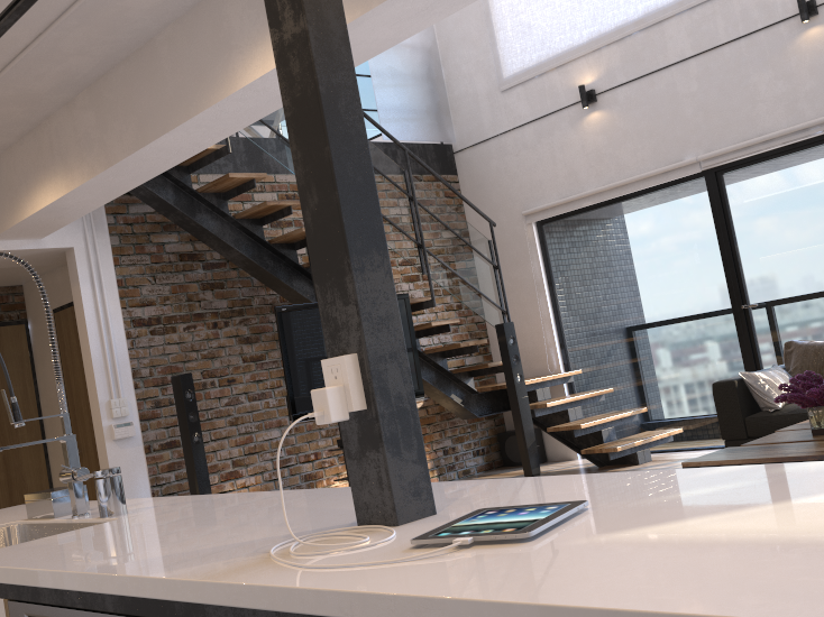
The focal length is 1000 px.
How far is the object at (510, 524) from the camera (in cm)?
145.6
